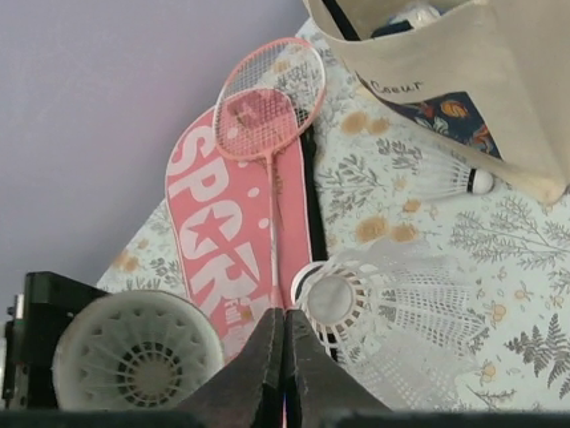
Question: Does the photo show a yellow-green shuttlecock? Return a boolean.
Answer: false

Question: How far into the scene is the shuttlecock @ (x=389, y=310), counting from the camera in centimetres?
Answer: 55.1 cm

